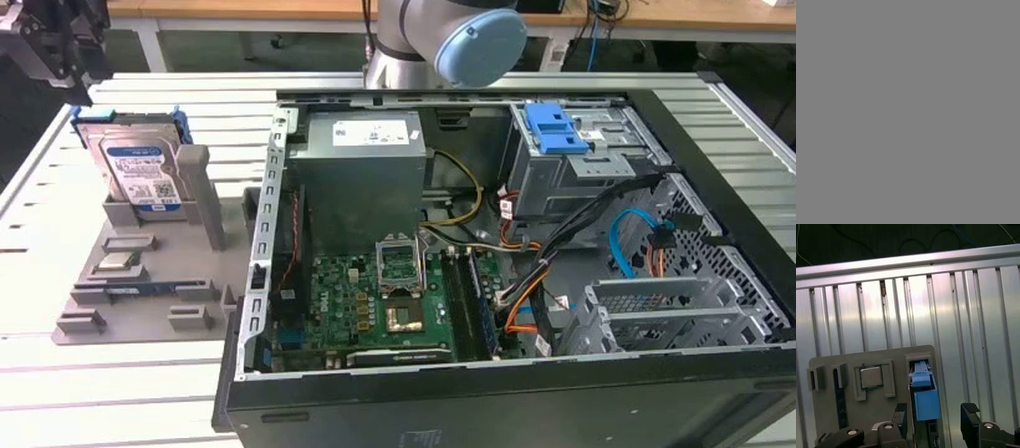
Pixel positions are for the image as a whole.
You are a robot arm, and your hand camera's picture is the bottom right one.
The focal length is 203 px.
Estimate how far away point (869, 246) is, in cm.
118.1
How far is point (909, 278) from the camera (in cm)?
34.4
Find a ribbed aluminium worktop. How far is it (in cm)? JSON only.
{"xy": [1005, 336], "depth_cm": 34.9}
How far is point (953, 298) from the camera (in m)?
0.352
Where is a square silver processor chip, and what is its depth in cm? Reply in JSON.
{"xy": [871, 377], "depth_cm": 32.1}
